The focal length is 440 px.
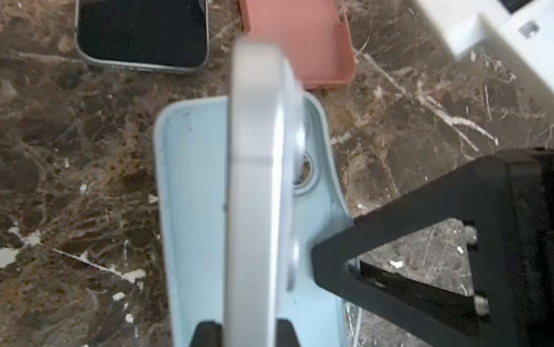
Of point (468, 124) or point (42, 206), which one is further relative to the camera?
point (468, 124)

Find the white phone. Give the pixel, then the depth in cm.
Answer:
(256, 183), 6.1 cm

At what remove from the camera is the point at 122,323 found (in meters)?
0.206

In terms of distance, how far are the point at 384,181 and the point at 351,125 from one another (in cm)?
4.0

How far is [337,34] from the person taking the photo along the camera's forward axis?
29.2 cm

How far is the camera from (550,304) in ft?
0.479

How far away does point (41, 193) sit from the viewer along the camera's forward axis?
0.195 m

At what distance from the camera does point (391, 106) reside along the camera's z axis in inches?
12.19

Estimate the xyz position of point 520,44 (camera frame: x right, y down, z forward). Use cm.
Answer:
(7.8, -4.0, 14.4)

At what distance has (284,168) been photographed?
0.201 feet

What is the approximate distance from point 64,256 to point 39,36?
9.9 centimetres

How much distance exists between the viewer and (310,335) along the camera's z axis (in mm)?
191

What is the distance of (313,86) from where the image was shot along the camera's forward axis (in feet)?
0.899

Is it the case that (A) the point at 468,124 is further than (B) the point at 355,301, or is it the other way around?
(A) the point at 468,124

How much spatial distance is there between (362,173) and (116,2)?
0.580ft

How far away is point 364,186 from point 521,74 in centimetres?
14.2

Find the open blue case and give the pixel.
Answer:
(196,223)

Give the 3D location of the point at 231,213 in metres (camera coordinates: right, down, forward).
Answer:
(-0.007, 0.005, 0.062)

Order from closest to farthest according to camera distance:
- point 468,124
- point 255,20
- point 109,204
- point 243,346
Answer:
point 243,346 → point 109,204 → point 255,20 → point 468,124
